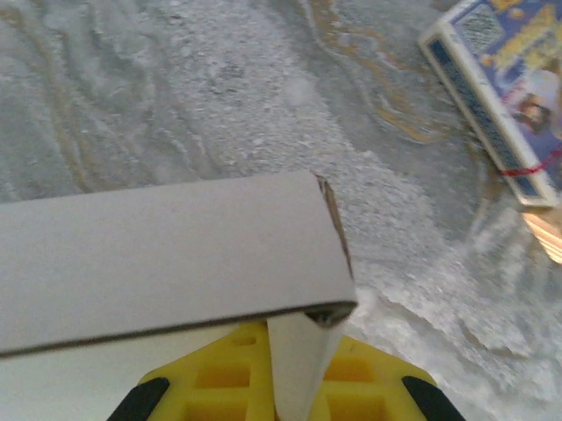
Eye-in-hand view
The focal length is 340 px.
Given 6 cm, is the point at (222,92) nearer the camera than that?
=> no
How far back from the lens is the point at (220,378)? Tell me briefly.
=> The camera is 7.3 cm from the point at (220,378).
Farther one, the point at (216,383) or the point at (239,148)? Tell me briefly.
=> I'd go with the point at (239,148).
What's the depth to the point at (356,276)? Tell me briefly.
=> About 15.1 cm.
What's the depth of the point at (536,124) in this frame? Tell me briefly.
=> Close to 13.4 cm.
